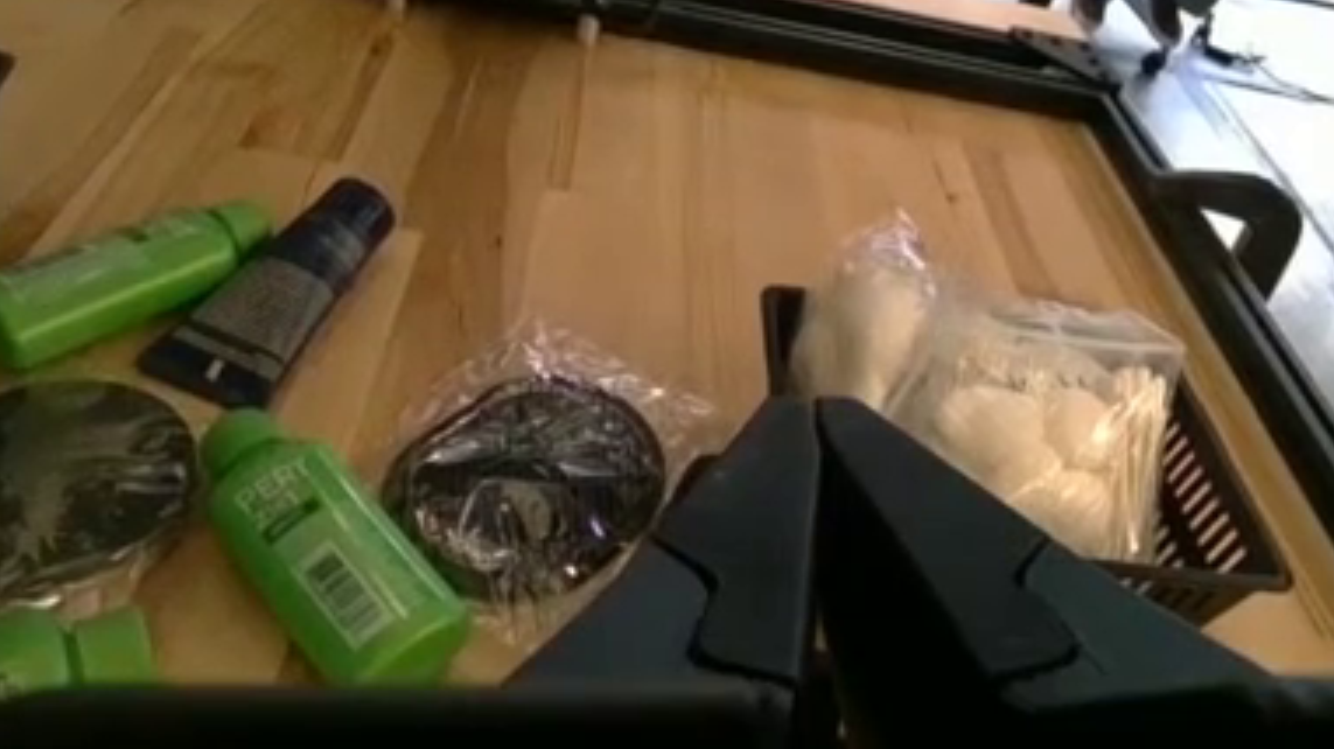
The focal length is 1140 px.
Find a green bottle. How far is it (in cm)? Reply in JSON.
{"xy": [78, 295], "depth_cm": 36.4}
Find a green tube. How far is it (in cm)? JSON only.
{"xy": [372, 614], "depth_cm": 29.1}
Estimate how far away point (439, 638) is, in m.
0.30
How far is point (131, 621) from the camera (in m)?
0.28
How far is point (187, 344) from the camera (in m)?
0.37
